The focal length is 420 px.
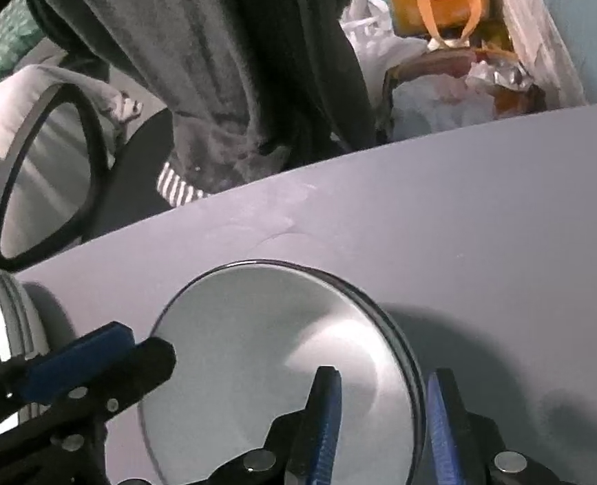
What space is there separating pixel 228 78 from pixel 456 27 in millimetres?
490

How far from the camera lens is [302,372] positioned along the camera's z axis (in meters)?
0.173

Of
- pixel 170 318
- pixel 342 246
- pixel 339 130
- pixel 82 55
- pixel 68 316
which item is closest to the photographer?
pixel 170 318

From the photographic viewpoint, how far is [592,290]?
15.6 centimetres

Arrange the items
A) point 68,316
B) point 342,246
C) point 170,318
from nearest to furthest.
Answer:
point 170,318, point 342,246, point 68,316

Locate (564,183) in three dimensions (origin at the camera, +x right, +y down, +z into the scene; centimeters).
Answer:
(12.2, -3.0, 16.8)

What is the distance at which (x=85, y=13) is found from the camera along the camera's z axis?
0.345 meters

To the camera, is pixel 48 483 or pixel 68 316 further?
pixel 68 316

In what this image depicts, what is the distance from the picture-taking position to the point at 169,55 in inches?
14.06

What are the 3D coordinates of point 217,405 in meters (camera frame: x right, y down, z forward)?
(-0.036, 0.066, 0.166)

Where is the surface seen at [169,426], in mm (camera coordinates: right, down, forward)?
(-55, 72, 154)

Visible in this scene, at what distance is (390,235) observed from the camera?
0.199m

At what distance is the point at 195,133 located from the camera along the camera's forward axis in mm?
498

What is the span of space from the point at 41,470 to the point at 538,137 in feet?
0.755

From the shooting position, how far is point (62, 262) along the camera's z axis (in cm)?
29.9

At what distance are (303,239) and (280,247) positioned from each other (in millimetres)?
13

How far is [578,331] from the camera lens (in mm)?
156

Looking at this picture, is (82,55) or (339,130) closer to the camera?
(339,130)

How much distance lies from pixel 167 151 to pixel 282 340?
439mm

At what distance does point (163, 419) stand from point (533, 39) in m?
0.659

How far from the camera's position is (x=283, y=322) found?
17.1 cm

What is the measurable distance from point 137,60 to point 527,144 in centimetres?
39.0

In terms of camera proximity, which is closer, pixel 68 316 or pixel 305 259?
pixel 305 259
